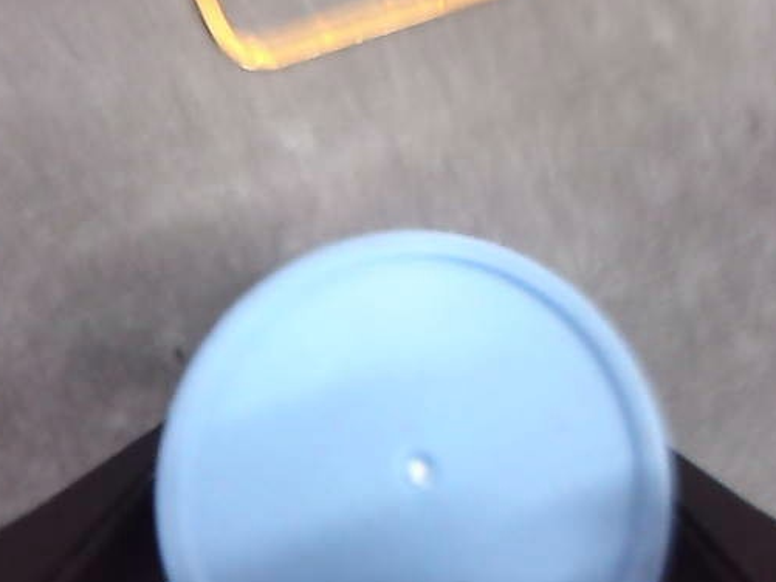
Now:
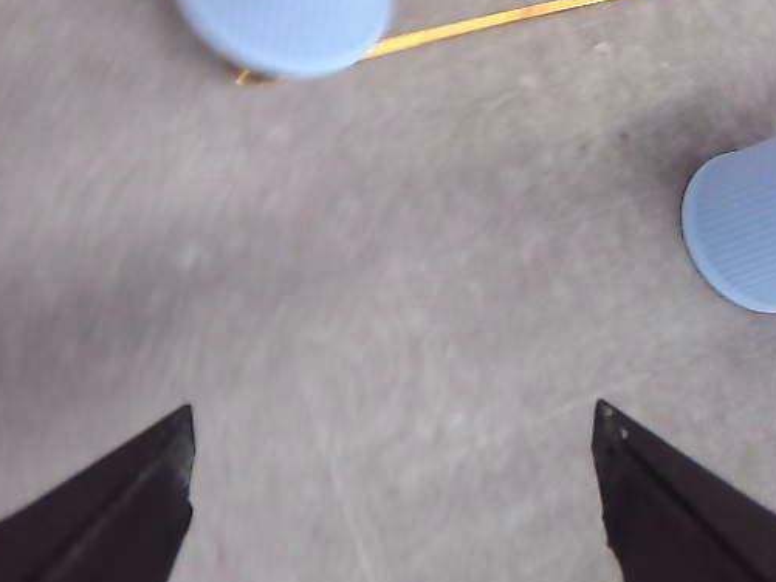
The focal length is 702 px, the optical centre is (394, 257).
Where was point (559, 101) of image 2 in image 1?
[711, 61]
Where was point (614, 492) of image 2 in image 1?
on the gripper
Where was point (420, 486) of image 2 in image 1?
out of view
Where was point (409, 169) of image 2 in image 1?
[498, 179]
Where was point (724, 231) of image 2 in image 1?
out of view
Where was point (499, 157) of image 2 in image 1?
[631, 150]
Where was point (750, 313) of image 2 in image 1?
out of view
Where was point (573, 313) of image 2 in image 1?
[774, 383]
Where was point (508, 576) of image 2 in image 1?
out of view
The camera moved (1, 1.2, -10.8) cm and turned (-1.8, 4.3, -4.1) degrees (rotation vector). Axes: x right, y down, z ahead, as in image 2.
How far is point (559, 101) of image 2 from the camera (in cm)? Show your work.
Match in image 1: (711, 61)
Lens distortion: small
With the camera's turn undone = (711, 61) rotated by (1.8, -4.3, 4.1) degrees = (665, 64)
Shift in x = 665 - 559 = 106 px
Pixels from centre = 665 - 394 = 271 px
Depth = (focal length × move right - pixels from centre × move ahead) / shift = (702 × 1 - 271 × (-10.8)) / 106 = (702 - (-2926.8)) / 106 = 3628.8 / 106 = 34.2 cm
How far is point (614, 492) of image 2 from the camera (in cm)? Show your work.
Match in image 1: it moves with the camera, so can't triangulate
Depth by eye ≈ 11.5 cm
